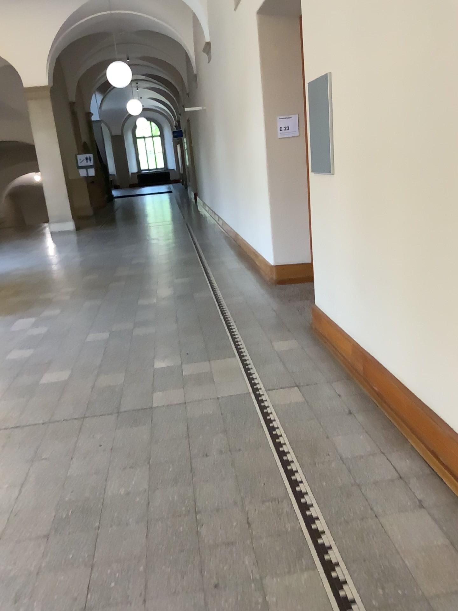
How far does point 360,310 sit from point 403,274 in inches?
26.0

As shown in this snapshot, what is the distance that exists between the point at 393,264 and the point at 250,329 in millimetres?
1892

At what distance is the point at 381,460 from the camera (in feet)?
7.66

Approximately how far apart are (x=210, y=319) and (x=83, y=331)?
1.14m

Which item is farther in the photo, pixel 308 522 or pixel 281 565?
pixel 308 522

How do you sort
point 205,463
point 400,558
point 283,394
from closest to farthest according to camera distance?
point 400,558 → point 205,463 → point 283,394

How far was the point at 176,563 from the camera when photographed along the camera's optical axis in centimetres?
186

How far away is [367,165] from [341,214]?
558 millimetres

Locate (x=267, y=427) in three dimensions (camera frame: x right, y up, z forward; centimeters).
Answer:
(21, -69, 271)

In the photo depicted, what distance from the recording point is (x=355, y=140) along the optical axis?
2.75m

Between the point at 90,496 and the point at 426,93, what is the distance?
2.20 m

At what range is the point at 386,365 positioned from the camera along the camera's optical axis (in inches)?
108

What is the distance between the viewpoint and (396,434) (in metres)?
2.54

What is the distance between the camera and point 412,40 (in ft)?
6.68

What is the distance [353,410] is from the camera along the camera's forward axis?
2.81 m

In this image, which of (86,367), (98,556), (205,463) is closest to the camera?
(98,556)

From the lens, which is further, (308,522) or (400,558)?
(308,522)

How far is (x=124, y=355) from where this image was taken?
3918mm

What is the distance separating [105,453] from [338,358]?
163 cm

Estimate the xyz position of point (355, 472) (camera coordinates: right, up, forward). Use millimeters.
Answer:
(570, -776, 2271)

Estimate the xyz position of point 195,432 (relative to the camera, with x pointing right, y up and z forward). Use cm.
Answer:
(-17, -72, 273)

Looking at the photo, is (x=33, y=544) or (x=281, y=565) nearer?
(x=281, y=565)

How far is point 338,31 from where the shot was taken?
2838 millimetres
